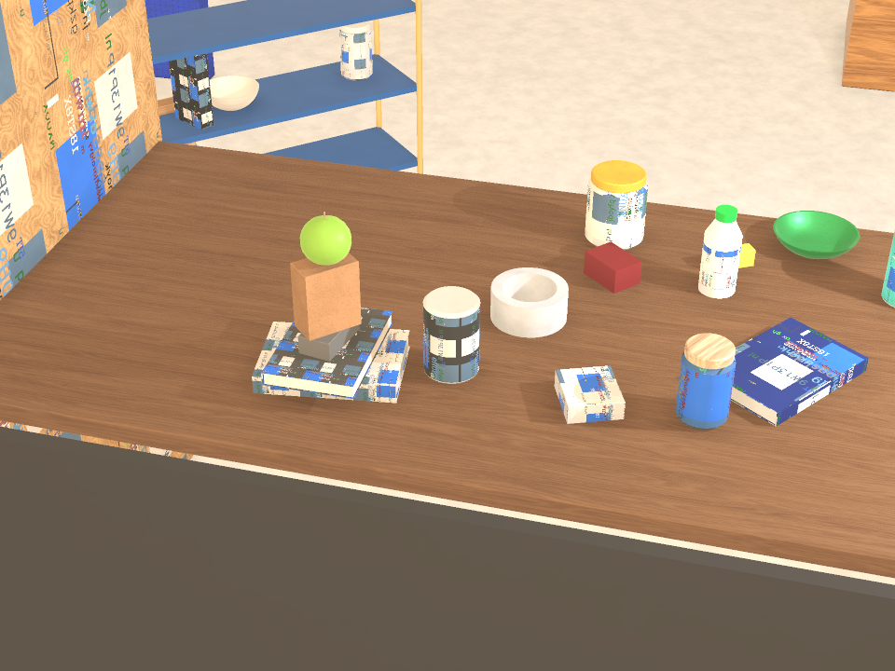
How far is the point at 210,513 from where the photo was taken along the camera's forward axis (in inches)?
59.23

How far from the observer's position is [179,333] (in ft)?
6.27

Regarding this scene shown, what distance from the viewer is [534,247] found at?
2.11 metres

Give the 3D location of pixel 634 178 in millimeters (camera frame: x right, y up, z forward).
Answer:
(277, 233, 2052)

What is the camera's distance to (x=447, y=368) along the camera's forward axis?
179.5 cm

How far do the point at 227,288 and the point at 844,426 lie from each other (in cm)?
88.0

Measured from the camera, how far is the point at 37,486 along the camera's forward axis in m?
1.55

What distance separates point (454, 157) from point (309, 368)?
2.18 m

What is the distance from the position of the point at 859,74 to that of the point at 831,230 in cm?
230.6

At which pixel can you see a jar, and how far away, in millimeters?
(706, 381), 1686 millimeters

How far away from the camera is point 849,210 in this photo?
3621 millimetres

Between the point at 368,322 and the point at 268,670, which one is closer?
the point at 268,670

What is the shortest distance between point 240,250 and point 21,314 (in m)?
0.34

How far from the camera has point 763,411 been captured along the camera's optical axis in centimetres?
175.0

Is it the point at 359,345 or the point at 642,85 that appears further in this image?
the point at 642,85

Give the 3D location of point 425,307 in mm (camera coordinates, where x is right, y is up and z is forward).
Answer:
(-28, 36, 1770)

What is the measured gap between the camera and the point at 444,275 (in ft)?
6.69

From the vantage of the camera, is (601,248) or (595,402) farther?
(601,248)
